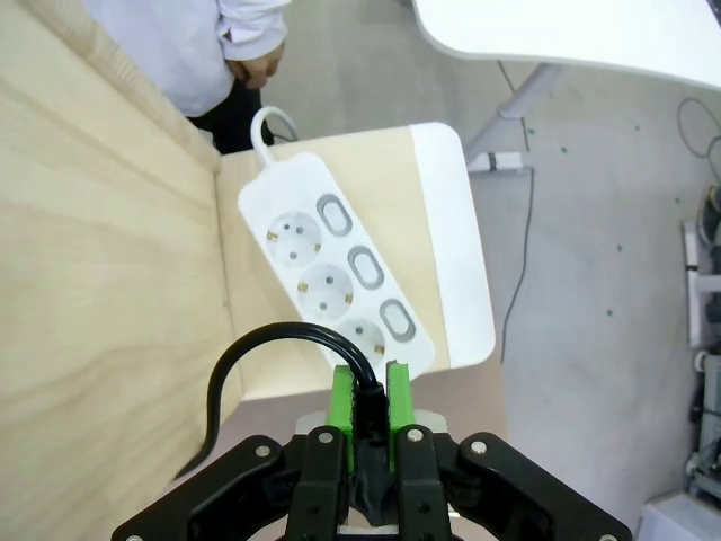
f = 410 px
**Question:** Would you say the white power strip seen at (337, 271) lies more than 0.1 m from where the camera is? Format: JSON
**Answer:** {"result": true}

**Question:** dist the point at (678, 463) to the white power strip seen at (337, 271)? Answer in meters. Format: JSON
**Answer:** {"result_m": 2.003}

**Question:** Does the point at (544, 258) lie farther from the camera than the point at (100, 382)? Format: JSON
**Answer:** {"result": true}

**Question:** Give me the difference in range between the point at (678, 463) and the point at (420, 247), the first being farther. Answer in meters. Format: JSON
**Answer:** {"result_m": 1.002}

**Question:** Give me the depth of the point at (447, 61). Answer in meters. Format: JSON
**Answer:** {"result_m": 1.354}

